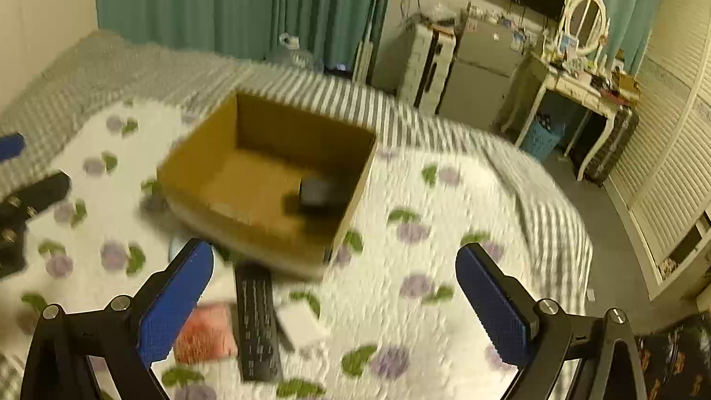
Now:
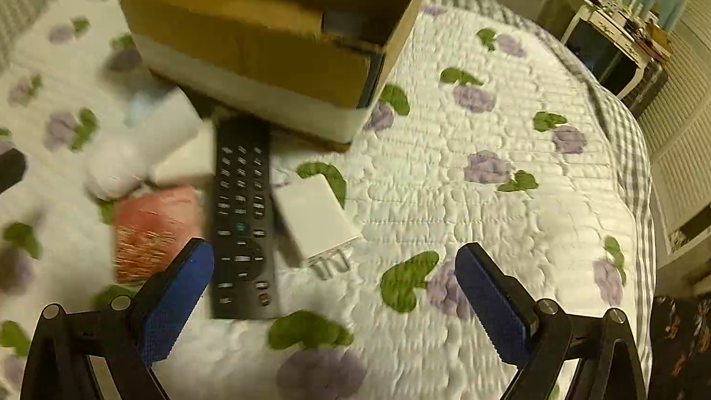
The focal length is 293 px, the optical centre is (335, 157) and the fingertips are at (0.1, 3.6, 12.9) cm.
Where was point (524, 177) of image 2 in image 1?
[443, 290]
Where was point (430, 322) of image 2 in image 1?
[370, 382]
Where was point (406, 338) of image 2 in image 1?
[355, 391]
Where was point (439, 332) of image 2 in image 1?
[375, 388]
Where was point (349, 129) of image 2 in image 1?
[320, 272]
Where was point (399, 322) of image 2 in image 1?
[352, 382]
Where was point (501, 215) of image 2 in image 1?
[420, 319]
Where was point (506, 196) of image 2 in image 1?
[426, 305]
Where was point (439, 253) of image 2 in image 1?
[378, 344]
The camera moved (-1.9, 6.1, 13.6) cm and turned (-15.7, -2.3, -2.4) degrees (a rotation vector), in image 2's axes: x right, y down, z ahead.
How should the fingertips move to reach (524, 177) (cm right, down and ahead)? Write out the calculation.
Match in image 1: (443, 290)
Lens distortion: too large to triangulate
Depth ≈ 21.9 cm
Right of the camera ≈ 16.7 cm
Down from the camera ≈ 1.8 cm
Offset = (right, down, depth) - fingertips = (16.7, 1.8, 21.9) - (0.1, 3.6, 12.9) = (16.6, -1.8, 9.0) cm
If I closed now, would that point be between the fingertips? no
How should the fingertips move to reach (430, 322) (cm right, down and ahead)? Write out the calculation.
Match in image 1: (370, 382)
Lens distortion: too large to triangulate
Depth ≈ 14.9 cm
Right of the camera ≈ 5.7 cm
Down from the camera ≈ 9.9 cm
Offset = (right, down, depth) - fingertips = (5.7, 9.9, 14.9) - (0.1, 3.6, 12.9) = (5.6, 6.3, 2.0) cm
If I closed now, would that point be between the fingertips? no
